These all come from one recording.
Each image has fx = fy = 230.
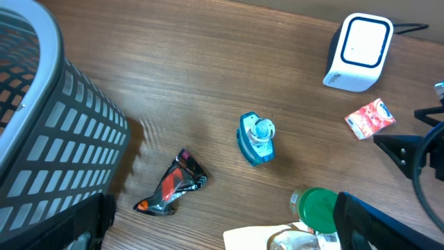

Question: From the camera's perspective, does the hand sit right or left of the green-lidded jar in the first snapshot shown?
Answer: left

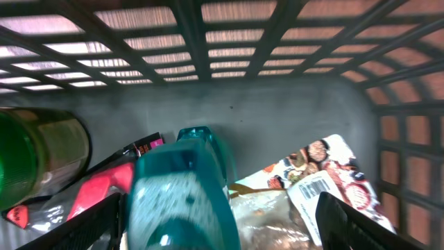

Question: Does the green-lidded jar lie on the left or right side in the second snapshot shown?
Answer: left

